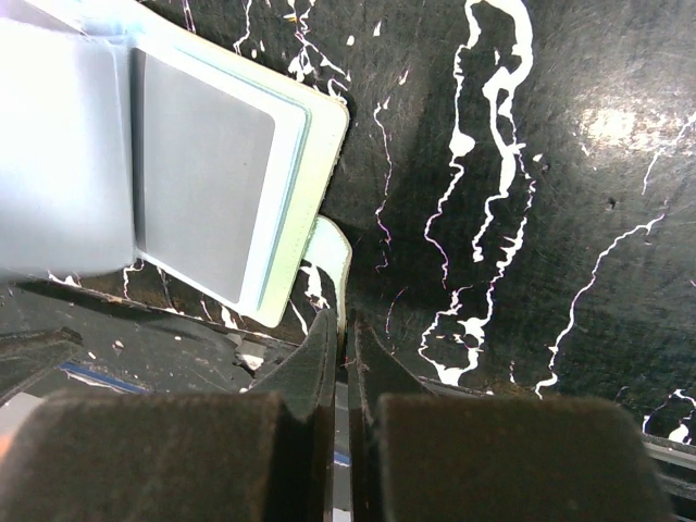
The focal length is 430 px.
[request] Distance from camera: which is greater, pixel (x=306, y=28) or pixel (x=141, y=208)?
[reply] Of pixel (x=306, y=28) and pixel (x=141, y=208), the more remote from the camera is pixel (x=141, y=208).
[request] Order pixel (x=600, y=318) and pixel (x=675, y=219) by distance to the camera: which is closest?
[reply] Weighing pixel (x=600, y=318) against pixel (x=675, y=219) for camera distance, the nearer is pixel (x=675, y=219).
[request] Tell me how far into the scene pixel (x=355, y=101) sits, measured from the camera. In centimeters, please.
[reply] From the viewpoint of this photo, pixel (x=355, y=101) is 12.9cm away.
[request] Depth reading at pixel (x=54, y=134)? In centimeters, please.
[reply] The z-distance from the camera to pixel (x=54, y=134) is 12.7cm.
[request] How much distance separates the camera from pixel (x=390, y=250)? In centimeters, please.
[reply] The distance from the camera to pixel (x=390, y=250) is 15.4cm.
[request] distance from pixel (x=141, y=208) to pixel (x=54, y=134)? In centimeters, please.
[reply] As the crow flies, pixel (x=141, y=208) to pixel (x=54, y=134) is 4.5cm.
